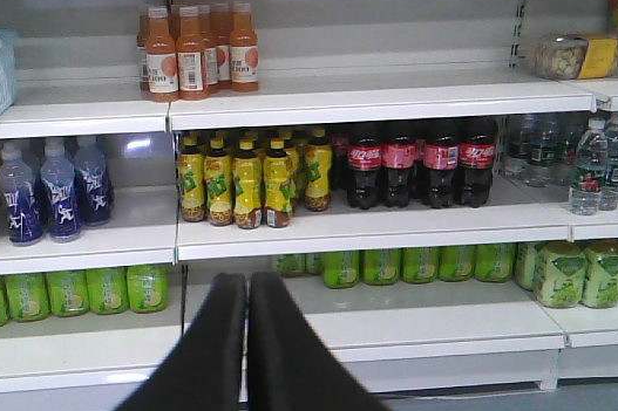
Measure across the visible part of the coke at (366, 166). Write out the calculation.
True size ≈ 7.5 cm
Endpoints: (348, 166), (380, 166)
Size in pixels = 380 - 348 = 32 px
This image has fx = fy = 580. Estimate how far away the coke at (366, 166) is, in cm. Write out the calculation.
Depth = focal length * true size / size in pixels = 580 * 7.5 / 32 = 135.9 cm
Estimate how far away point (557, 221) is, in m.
1.33
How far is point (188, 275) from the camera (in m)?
1.62
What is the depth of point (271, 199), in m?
1.30
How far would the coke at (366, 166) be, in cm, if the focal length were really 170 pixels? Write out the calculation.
Depth = focal length * true size / size in pixels = 170 * 7.5 / 32 = 39.8 cm
